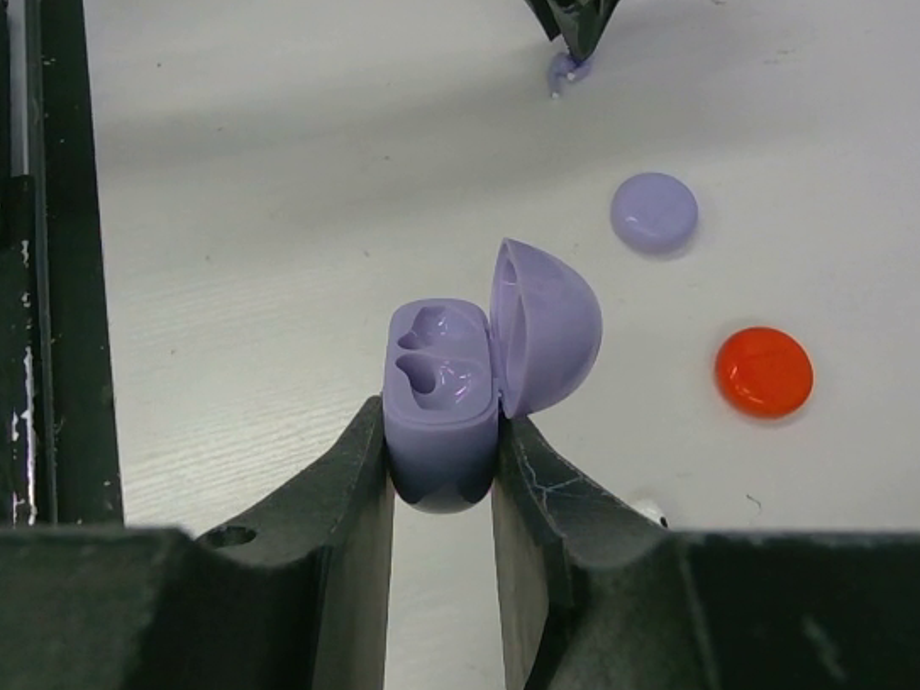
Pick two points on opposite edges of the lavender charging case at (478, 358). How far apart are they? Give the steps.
Real size ≈ 4.8 cm
Opposite edges: (391, 459), (562, 262)
Size in the image = √((562 - 391)² + (459 - 262)²) = 261 px
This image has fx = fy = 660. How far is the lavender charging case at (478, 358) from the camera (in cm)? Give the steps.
Depth = focal length × real size / size in the image = 660 × 4.8 / 261 = 12.1 cm
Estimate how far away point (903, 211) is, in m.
0.40
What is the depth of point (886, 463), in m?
0.34
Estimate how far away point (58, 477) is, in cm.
33.5
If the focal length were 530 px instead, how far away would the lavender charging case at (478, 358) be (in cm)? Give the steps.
Depth = focal length × real size / size in the image = 530 × 4.8 / 261 = 9.7 cm
